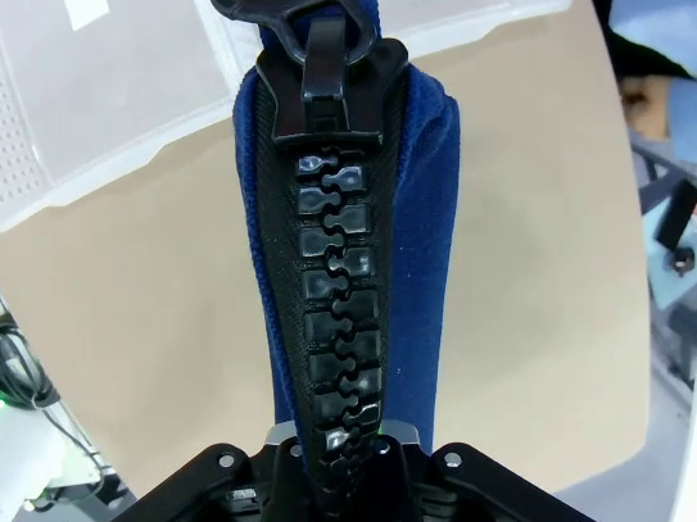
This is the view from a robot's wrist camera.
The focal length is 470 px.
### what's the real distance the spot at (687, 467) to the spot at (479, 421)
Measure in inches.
15.2

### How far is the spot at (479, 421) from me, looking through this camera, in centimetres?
42.9

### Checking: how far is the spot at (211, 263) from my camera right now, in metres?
0.367

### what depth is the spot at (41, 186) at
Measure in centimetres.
32.9

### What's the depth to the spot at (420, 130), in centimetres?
11.7

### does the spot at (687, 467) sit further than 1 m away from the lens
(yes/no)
No

